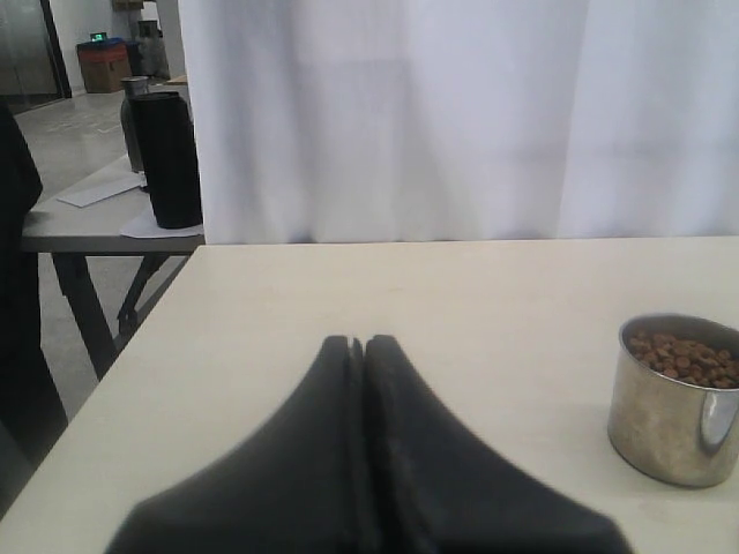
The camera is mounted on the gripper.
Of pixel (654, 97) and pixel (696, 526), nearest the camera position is pixel (696, 526).
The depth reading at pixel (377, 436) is nine centimetres.
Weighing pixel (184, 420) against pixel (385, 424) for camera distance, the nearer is pixel (385, 424).
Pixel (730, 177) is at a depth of sixty-six centimetres.
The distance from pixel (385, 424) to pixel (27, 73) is five hundred five centimetres.
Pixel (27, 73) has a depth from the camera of four hundred twenty-five centimetres.
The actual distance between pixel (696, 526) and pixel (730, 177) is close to forty-seven centimetres.
